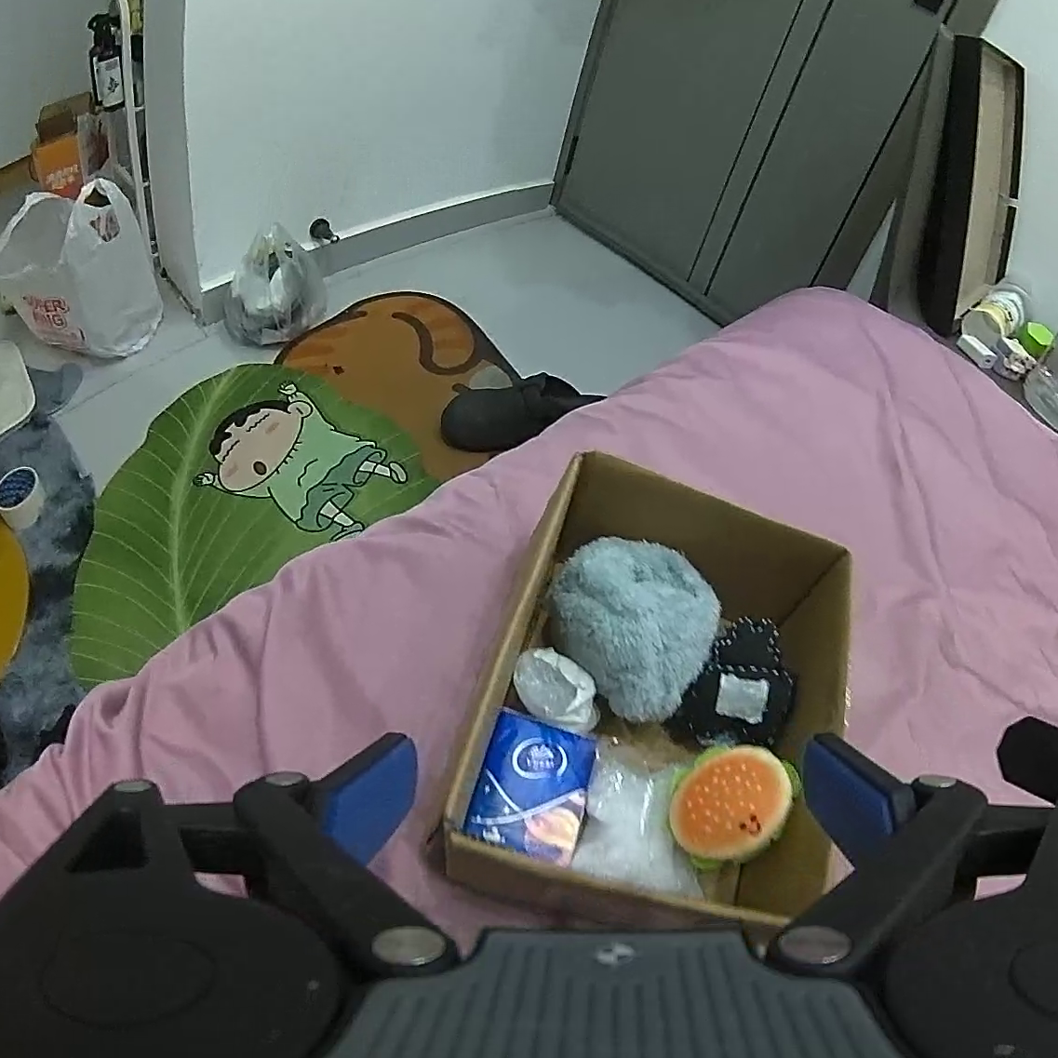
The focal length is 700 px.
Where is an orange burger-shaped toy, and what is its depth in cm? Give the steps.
Location: (732, 805)
Endpoints: (684, 852), (777, 758)
Span in pixels = √((777 − 684)² + (852 − 758)²) = 132 px
Actual span ≈ 6.0 cm
Depth = focal length × actual span ÷ span in pixels = 700 × 6.0 ÷ 132 = 31.8 cm
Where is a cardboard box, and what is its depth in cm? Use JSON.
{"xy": [825, 609], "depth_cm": 35.4}
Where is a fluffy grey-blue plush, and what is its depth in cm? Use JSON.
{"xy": [635, 633], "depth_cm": 31.4}
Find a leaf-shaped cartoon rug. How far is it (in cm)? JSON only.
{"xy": [248, 488], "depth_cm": 91.0}
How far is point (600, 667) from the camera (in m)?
0.324
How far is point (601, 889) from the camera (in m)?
0.237
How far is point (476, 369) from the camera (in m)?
1.166
